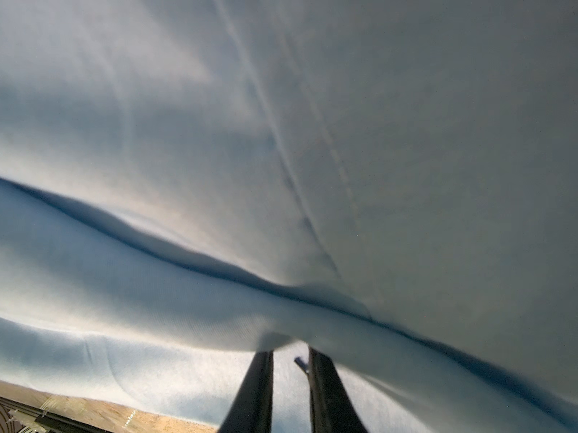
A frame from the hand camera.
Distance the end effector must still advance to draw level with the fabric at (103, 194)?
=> approximately 0.7 cm
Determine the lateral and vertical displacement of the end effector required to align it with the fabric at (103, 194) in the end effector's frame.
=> left: 5.5 cm, up: 5.9 cm
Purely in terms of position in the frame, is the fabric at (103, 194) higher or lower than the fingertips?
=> higher
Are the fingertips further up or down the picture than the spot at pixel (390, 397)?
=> up
